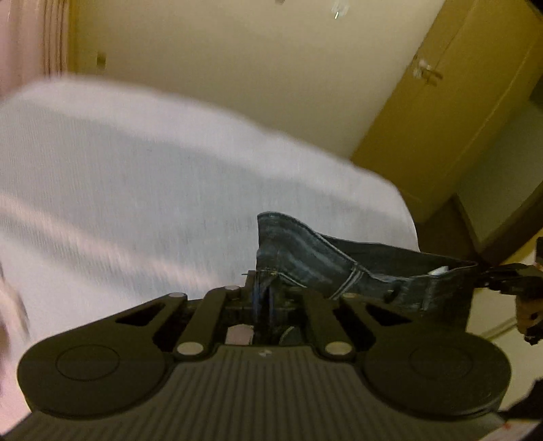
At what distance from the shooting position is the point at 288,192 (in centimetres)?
50.3

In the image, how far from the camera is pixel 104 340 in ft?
0.188

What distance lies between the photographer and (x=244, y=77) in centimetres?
109.5

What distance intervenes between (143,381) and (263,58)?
1278 millimetres

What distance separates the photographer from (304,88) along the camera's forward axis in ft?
3.665

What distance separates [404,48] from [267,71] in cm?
69.5

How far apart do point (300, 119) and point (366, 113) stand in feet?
1.193

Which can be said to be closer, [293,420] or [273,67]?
[293,420]

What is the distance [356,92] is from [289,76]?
34.3 centimetres

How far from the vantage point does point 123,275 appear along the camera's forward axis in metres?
0.319

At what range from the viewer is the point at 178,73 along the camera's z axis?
3.526 ft

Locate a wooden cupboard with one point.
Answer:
[451, 112]

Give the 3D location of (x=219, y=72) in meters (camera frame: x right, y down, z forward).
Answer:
(-0.262, -0.774, 1.073)

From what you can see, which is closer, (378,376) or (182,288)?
(378,376)

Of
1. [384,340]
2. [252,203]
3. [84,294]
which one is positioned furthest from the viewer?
[252,203]

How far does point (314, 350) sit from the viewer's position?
6.3 centimetres

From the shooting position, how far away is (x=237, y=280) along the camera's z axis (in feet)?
1.180

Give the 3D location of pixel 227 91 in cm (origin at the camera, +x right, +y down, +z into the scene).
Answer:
(-22.8, -70.1, 115.6)
